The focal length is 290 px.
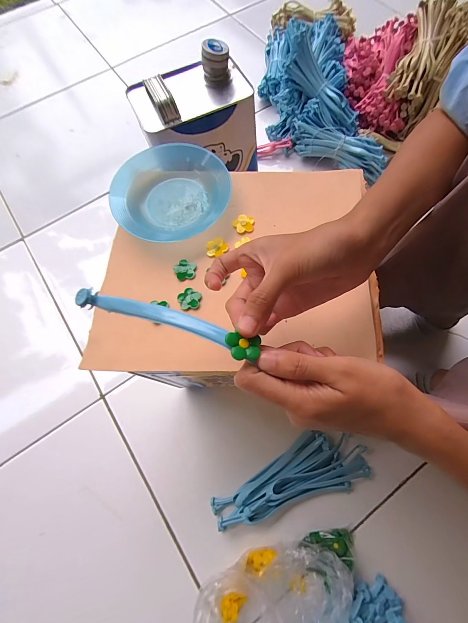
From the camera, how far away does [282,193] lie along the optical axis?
0.337 meters

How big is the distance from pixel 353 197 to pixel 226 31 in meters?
0.925

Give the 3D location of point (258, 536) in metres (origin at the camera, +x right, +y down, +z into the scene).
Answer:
(0.040, 0.330, 0.431)

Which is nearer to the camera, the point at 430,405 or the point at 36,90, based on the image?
the point at 430,405

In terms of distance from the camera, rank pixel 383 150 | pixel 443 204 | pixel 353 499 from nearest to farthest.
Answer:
1. pixel 443 204
2. pixel 353 499
3. pixel 383 150

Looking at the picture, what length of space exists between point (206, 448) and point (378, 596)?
31.0 centimetres

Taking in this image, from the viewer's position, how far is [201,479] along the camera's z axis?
0.481 metres

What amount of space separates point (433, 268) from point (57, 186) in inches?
49.23

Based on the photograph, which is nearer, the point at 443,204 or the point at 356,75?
the point at 443,204

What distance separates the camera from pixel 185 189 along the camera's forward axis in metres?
0.351

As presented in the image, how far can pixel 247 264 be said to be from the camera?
22.3 cm

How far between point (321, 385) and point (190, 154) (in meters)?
0.300

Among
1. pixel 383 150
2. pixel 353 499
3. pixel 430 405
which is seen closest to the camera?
pixel 430 405

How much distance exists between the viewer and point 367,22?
3.575 feet

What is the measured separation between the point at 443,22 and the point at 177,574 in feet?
3.634

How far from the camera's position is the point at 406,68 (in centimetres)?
51.3

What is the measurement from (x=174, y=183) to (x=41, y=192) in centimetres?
101.2

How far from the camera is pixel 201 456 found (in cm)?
49.8

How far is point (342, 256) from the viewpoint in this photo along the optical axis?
187mm

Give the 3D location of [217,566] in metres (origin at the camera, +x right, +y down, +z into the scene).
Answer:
(-0.017, 0.346, 0.405)

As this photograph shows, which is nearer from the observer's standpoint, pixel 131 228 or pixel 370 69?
pixel 131 228

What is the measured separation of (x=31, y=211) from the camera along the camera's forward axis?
1166 millimetres

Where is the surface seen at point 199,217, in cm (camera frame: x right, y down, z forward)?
(-3.5, -10.5, 33.2)
